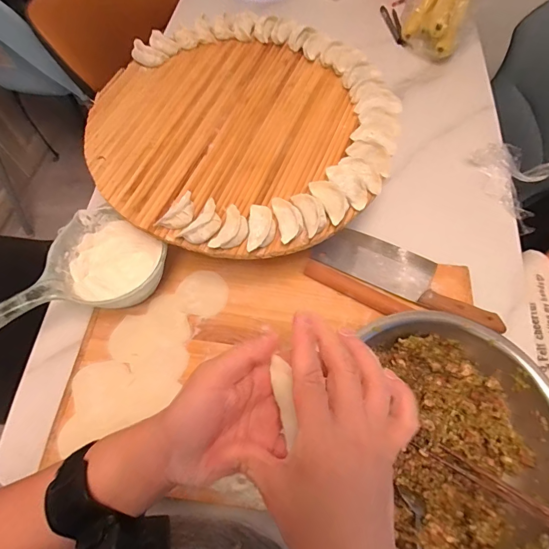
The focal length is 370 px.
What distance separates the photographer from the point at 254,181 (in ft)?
1.703

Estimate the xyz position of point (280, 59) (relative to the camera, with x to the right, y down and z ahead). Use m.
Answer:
(0.011, -0.365, 0.628)

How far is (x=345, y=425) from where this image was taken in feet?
0.730

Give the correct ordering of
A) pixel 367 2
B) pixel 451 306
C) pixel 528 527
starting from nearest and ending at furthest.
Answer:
pixel 528 527 → pixel 451 306 → pixel 367 2

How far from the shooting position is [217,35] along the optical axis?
64.3 cm

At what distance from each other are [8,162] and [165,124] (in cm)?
98.4

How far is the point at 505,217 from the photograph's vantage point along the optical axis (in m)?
0.661

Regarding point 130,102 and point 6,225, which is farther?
point 6,225

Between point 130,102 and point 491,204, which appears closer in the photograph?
point 130,102

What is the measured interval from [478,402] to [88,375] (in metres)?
0.533

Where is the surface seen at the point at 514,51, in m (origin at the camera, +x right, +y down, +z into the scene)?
(0.565, -0.524, 0.868)

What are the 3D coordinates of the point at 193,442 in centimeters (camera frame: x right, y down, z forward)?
(-5.2, 10.8, 23.8)

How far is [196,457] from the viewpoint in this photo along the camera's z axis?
245 mm

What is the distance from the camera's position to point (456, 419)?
18.35 inches

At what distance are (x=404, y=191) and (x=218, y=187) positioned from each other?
38.0cm

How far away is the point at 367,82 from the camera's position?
1.877ft

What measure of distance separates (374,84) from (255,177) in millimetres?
248

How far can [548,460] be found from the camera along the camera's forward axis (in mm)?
433

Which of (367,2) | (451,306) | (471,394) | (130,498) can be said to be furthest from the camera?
(367,2)

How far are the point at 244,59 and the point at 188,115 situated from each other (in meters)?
0.156

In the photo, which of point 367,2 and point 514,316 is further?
point 367,2

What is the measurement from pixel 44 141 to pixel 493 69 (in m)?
1.497

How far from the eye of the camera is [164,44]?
0.624 meters
